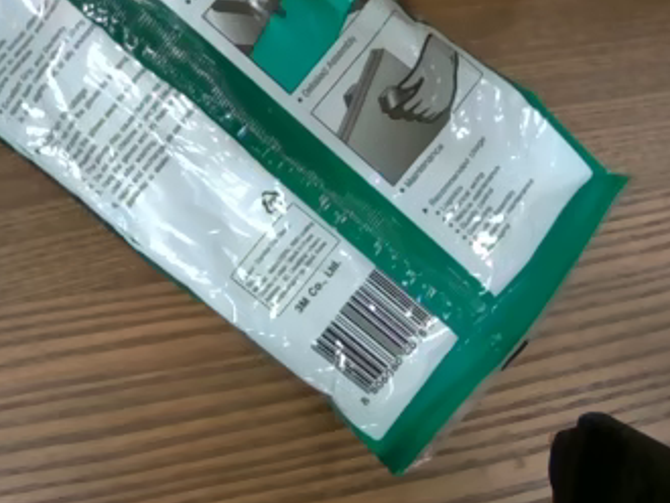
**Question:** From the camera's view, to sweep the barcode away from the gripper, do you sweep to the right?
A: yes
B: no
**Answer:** A: yes

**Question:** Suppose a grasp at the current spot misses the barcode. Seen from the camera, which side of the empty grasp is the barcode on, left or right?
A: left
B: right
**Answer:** B: right

